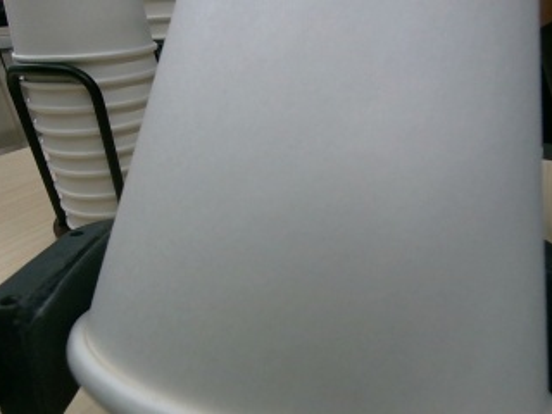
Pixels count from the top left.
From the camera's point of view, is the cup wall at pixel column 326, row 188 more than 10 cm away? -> No
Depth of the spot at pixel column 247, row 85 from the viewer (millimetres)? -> 50 mm
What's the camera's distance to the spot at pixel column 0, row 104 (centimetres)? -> 138.7 cm
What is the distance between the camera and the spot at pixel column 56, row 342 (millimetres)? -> 64 mm
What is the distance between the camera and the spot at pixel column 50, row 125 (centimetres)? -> 22.4 cm
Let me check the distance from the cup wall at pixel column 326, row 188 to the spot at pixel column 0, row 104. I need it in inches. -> 69.2 in
